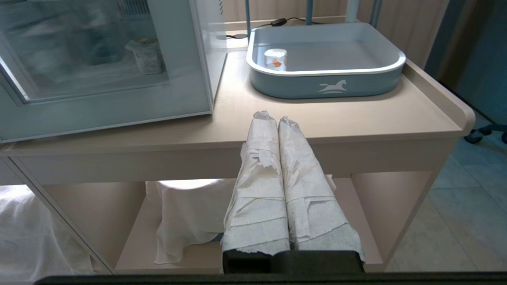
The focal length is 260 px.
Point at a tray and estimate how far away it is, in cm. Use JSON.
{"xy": [345, 61], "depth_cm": 67.3}
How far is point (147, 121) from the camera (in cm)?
50.0
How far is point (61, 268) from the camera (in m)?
0.783
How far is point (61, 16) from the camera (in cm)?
39.5
